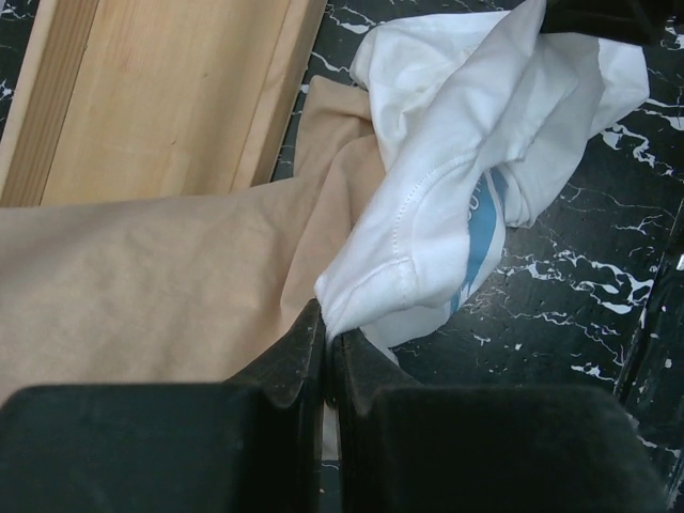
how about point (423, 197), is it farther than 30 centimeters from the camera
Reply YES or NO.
NO
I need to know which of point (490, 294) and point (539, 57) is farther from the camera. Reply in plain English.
In terms of distance to the camera, between point (490, 294) and point (539, 57) the larger belongs to point (490, 294).
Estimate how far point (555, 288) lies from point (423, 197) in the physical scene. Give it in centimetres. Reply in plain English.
A string stretched from point (423, 197) to point (555, 288) would measure 31.1 centimeters.
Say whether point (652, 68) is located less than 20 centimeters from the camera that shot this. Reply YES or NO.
NO
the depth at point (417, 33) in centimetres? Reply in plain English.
Looking through the camera, point (417, 33) is about 37.7 centimeters away.
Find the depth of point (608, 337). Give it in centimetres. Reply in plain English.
Looking through the camera, point (608, 337) is about 38.9 centimeters away.
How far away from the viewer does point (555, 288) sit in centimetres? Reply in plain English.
Seen from the camera, point (555, 288) lies at a depth of 39.2 centimeters.
